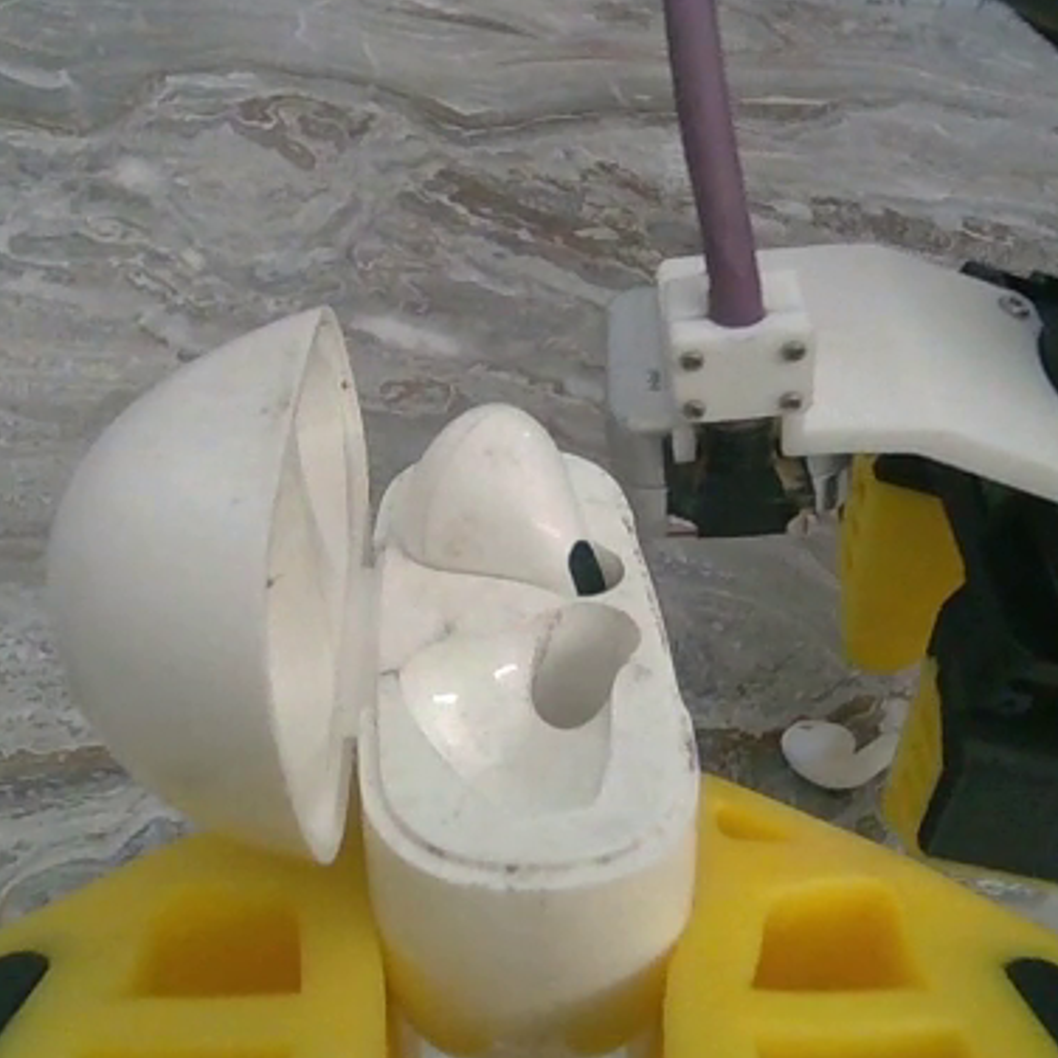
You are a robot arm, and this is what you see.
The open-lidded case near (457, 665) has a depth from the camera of 0.07m.
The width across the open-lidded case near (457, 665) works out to 0.04m.
